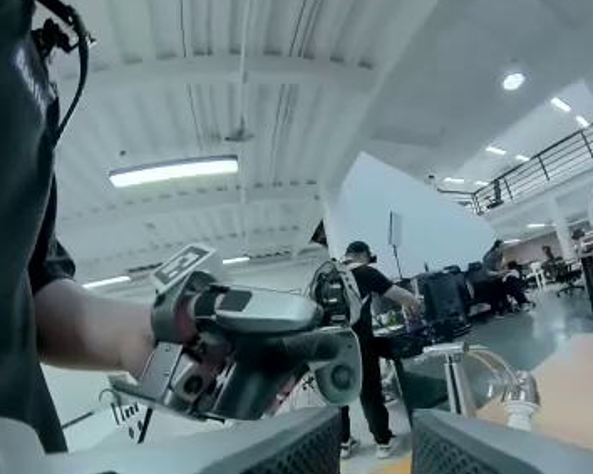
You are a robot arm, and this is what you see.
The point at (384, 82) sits 178.4 cm from the camera.
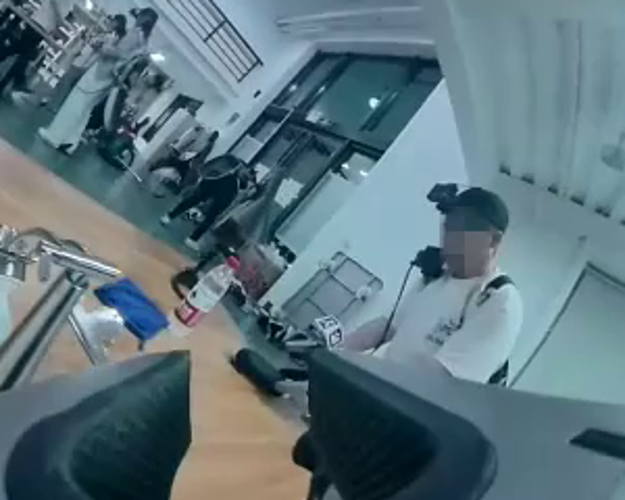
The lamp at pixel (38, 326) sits 16.9 cm from the camera.
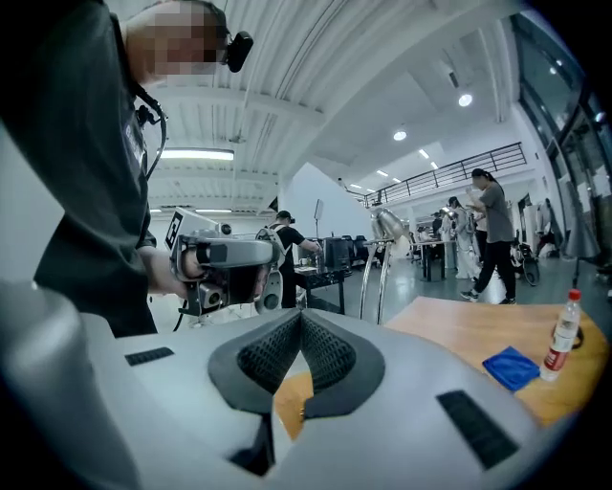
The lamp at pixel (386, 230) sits 23.4 cm from the camera.
